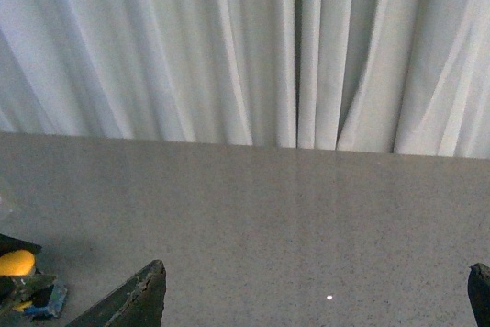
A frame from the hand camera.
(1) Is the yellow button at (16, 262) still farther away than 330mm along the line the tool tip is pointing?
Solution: nope
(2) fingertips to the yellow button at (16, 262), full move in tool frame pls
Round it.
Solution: left: 10in, down: 6in, forward: 7in
